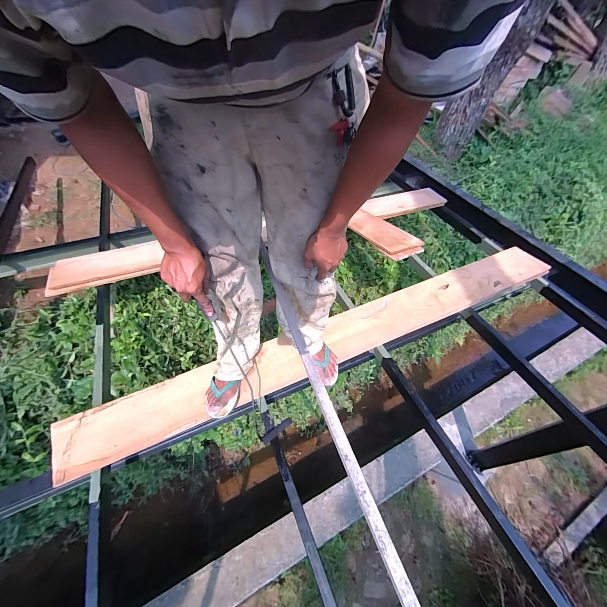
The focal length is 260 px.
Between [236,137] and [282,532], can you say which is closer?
[236,137]

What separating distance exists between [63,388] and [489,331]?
208.7 centimetres

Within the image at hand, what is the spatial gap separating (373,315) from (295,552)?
87.22 inches

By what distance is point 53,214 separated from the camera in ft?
6.58

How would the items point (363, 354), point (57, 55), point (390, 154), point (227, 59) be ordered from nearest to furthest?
point (227, 59)
point (57, 55)
point (390, 154)
point (363, 354)

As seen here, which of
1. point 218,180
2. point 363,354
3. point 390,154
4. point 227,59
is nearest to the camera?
point 227,59

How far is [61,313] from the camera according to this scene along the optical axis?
4.847ft

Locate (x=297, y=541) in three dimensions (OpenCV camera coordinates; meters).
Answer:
(-0.046, 1.912, 2.102)

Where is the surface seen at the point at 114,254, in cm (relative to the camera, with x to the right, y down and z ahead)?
(-97.8, -25.3, 134.7)

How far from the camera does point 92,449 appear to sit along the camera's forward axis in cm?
75.7

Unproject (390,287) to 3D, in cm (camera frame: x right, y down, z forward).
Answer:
(64.9, -12.0, 193.8)

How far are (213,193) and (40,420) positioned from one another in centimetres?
163.8

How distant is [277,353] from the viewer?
3.236 feet

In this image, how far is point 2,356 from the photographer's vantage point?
133.4 centimetres

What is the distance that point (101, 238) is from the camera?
1.42m

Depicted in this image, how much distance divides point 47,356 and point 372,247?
2.01 meters

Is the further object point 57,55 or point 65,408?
point 65,408

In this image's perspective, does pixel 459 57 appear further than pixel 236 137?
No

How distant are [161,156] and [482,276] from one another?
1.39 meters

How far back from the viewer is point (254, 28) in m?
0.18

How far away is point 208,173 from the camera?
47.7 centimetres

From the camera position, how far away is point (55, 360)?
1.35 meters

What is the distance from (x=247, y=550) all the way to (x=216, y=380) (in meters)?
2.13
